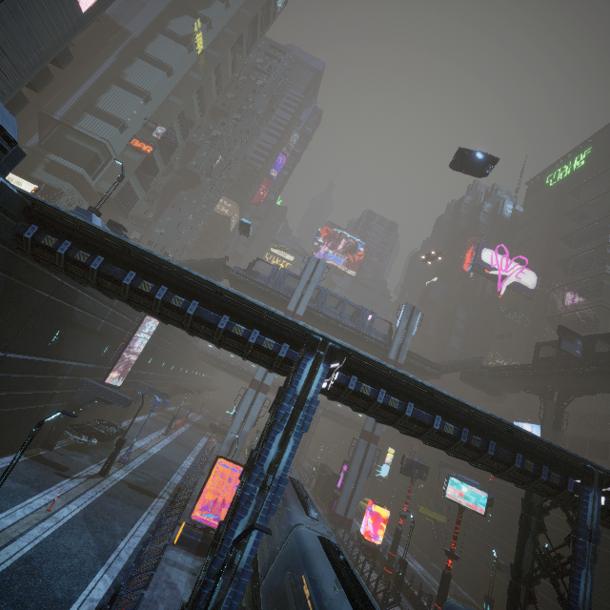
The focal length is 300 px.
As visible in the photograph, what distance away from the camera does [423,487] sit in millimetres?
42688

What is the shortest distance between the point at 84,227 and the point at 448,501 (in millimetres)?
45723

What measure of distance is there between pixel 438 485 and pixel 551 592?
16.6 m

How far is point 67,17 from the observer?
20797mm

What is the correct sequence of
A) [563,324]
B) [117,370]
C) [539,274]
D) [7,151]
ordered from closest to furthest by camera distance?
[7,151] → [117,370] → [563,324] → [539,274]

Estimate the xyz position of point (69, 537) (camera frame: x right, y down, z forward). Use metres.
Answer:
(-10.66, 10.49, 13.78)

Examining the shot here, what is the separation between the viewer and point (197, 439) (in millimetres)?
42500

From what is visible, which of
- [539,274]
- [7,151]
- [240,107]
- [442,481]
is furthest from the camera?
[240,107]

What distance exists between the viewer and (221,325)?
39.7 feet

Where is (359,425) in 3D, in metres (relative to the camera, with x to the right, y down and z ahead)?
(11.08, 24.37, 61.66)

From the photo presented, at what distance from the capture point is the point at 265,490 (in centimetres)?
1329

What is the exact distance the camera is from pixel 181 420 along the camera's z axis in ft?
150

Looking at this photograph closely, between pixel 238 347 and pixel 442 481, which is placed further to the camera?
pixel 442 481

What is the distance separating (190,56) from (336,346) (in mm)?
57694

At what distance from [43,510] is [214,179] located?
6283cm

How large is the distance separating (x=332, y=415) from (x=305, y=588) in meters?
53.5

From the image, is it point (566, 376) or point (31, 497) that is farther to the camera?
point (566, 376)

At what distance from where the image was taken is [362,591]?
8820 millimetres

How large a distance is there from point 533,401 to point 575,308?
1701 centimetres

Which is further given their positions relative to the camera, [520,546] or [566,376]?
[566,376]

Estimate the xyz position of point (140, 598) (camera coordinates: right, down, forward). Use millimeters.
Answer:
(-5765, 10278, 10695)

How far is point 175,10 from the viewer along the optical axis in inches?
1895

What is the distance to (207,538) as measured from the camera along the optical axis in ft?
55.7
